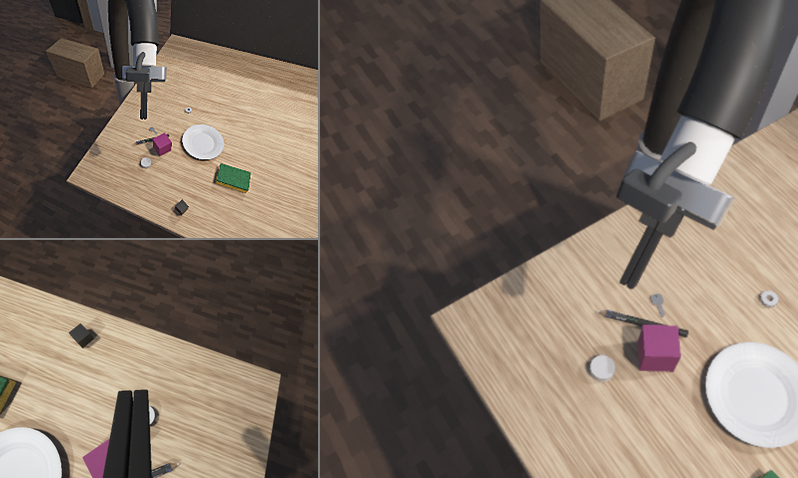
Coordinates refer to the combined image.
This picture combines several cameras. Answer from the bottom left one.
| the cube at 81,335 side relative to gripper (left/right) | left |
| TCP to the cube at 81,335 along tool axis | 10.7 in |
